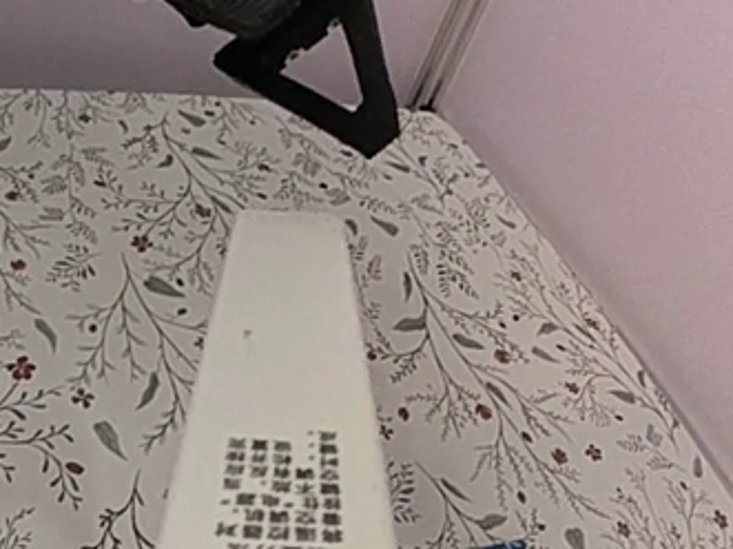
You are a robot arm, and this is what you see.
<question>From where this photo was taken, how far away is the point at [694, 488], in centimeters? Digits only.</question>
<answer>62.8</answer>
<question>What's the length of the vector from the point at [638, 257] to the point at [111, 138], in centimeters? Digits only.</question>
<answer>54.4</answer>
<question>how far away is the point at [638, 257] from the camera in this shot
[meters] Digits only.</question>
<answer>0.762</answer>
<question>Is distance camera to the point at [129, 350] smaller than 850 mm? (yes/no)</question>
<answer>Yes</answer>
